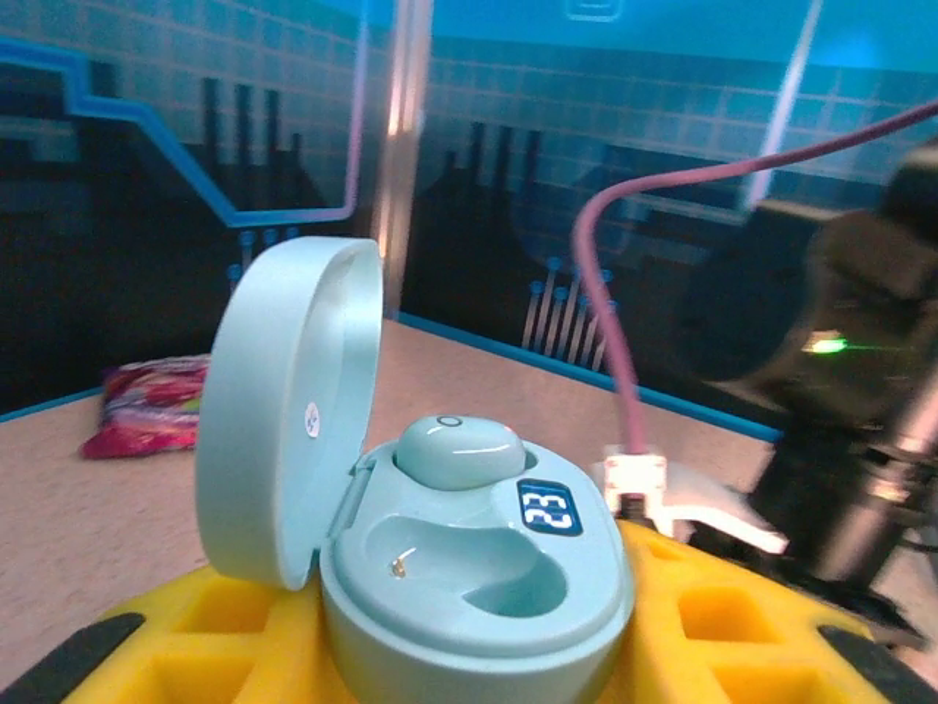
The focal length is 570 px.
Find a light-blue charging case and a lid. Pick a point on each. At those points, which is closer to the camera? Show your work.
Light-blue charging case: at (466, 550), depth ≈ 7.4 cm
Lid: at (287, 395), depth ≈ 5.0 cm
Compare the depths: 5.0 < 7.4
Answer: lid
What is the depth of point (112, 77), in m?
0.507
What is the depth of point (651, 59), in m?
0.686
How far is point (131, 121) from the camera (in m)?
0.533
